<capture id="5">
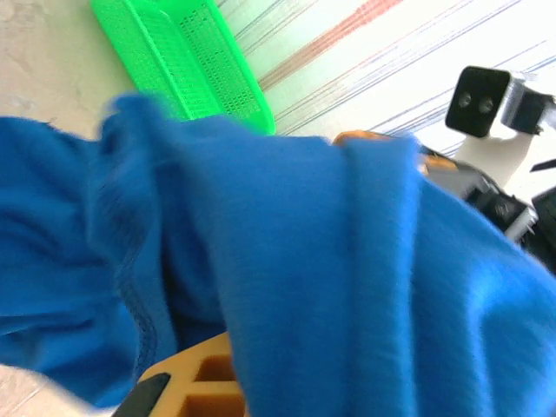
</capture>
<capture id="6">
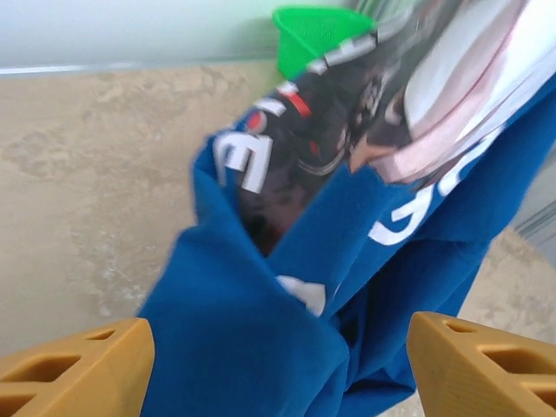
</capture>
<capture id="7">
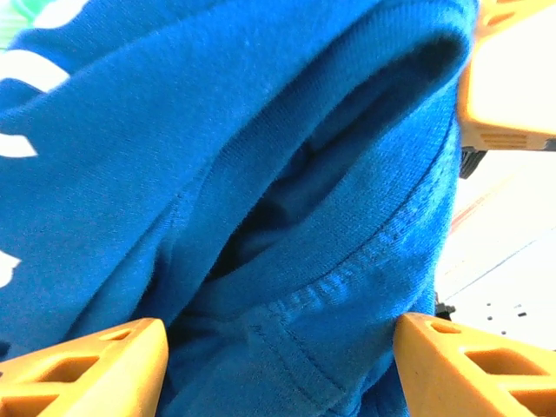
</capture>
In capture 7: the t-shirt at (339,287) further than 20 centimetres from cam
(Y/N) N.
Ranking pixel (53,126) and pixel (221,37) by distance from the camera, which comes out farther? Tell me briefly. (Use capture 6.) Between pixel (53,126) and pixel (221,37), the more distant from the lens is pixel (221,37).
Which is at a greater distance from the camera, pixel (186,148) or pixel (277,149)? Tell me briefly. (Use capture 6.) Of the two, pixel (186,148) and pixel (277,149), the farther is pixel (186,148).
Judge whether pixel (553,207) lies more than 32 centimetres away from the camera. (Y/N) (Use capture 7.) Y.
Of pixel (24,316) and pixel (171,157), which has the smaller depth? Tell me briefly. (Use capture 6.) Of pixel (24,316) and pixel (171,157), the lower depth value goes to pixel (24,316).
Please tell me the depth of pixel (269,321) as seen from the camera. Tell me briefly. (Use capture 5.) Pixel (269,321) appears at a camera distance of 5.9 centimetres.
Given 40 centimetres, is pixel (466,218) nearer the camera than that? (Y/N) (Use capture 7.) N.
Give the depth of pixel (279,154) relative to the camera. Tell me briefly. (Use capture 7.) The range from the camera to pixel (279,154) is 8.1 centimetres.
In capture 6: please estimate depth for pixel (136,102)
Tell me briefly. Pixel (136,102) lies at roughly 50.0 centimetres from the camera.
